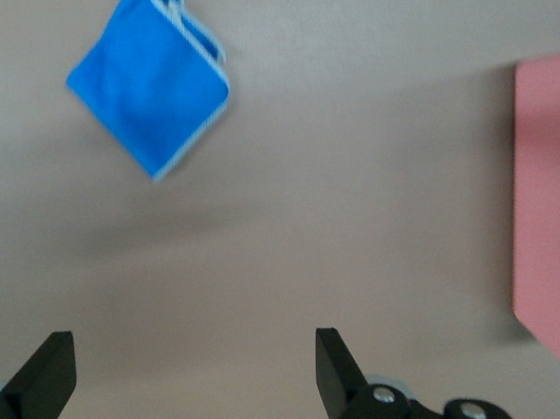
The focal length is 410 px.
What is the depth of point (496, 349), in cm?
49.8
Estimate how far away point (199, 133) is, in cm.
42.1
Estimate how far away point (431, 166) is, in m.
0.439
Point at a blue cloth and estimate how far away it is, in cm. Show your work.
Position in the image: (152, 81)
Edge pixels: (110, 19), (209, 126)
Apparent size = sqrt((209 - 110)**2 + (126 - 19)**2) = 146 px
Actual size ~ 14.1 cm
Depth = focal length * actual size / apparent size = 410 * 14.1 / 146 = 39.6 cm
